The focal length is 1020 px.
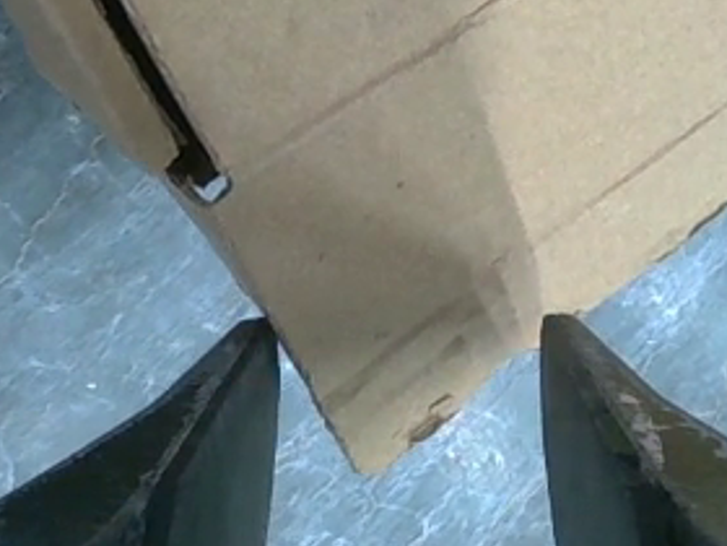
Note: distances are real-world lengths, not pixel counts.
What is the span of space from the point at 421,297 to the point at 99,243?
8.0 cm

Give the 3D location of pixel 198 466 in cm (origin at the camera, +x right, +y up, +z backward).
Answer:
(-1.5, -1.7, -9.4)

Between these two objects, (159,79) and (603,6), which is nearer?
(159,79)

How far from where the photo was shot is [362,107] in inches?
4.52

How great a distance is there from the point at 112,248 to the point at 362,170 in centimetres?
8.6

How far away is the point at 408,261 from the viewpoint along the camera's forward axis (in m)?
0.129

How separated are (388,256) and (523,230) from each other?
2.1 centimetres

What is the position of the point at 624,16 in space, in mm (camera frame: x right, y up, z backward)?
(34, 33, -128)

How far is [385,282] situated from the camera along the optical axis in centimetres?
12.9

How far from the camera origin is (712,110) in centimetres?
14.6

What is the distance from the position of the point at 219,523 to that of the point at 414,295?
0.042m

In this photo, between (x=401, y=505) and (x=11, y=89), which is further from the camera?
(x=401, y=505)

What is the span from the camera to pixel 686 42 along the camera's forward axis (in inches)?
5.37

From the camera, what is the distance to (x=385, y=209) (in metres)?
0.123

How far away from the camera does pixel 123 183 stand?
0.187m

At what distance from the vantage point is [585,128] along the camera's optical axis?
0.440 ft

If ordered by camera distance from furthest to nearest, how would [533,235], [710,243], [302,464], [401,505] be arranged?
[710,243] → [401,505] → [302,464] → [533,235]

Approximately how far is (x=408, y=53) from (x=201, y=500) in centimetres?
5.3

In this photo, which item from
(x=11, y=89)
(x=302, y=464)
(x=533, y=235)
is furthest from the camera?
(x=302, y=464)

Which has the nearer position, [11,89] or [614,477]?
[614,477]

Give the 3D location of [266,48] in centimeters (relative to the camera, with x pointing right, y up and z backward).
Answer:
(-1.0, 2.4, -10.6)

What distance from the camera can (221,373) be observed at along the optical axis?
0.117m
